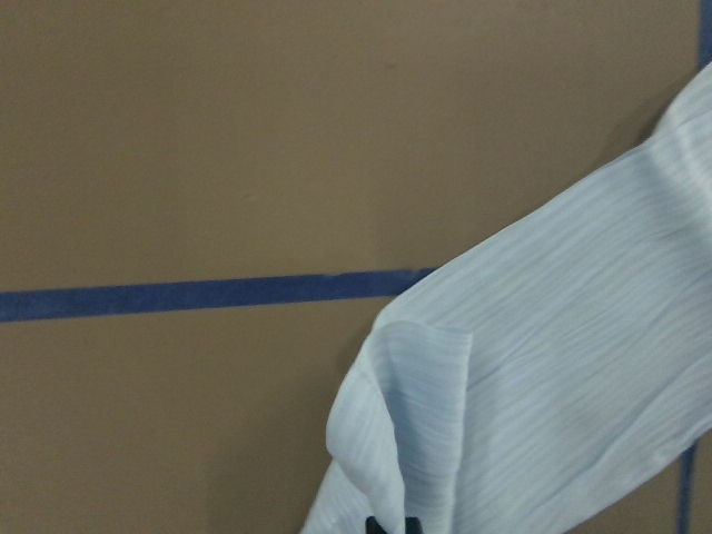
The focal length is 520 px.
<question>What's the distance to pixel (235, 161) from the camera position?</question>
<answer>about 0.182 metres</answer>
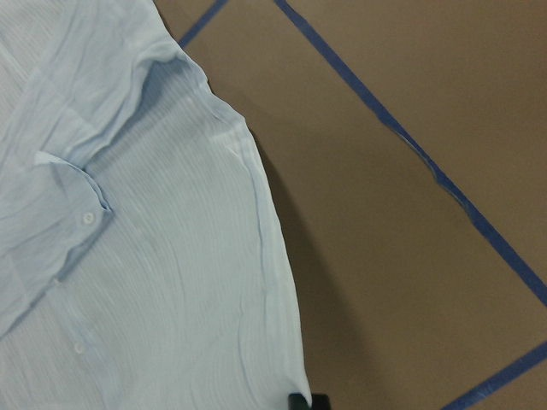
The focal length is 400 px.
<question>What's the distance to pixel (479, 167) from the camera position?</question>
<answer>about 0.303 metres</answer>
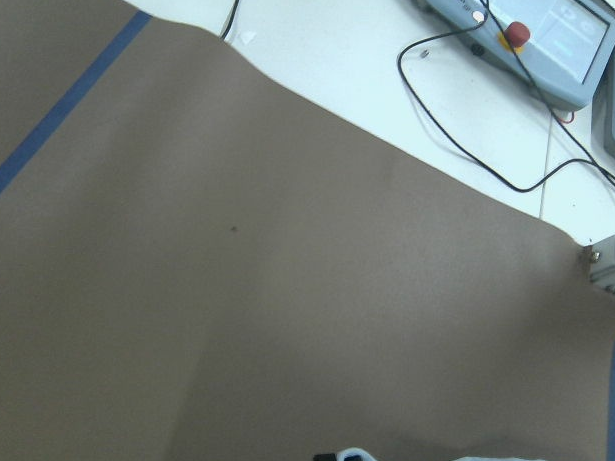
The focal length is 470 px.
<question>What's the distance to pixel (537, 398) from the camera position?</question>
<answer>about 0.290 metres</answer>
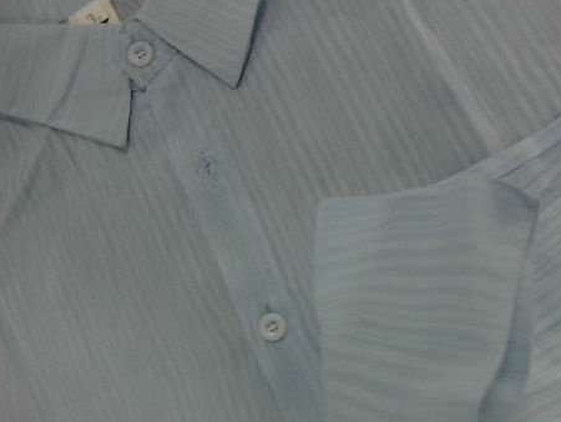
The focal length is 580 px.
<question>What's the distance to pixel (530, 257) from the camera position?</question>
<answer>about 0.227 metres</answer>
